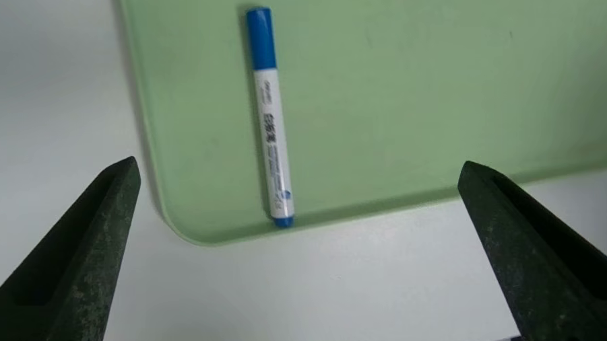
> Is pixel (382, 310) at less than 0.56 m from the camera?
Yes
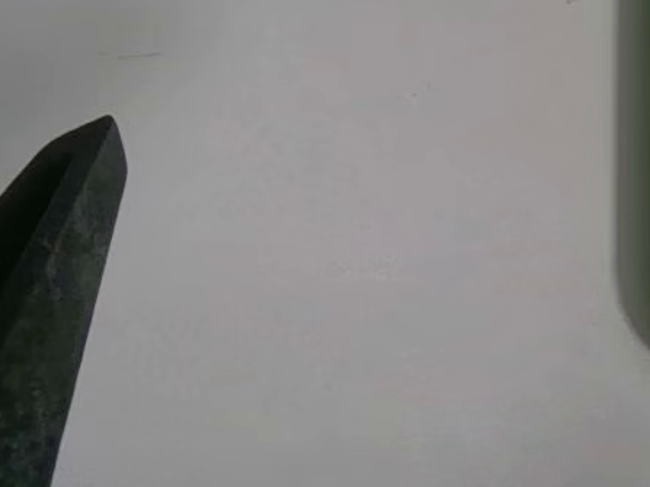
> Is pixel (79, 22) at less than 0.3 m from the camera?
Yes
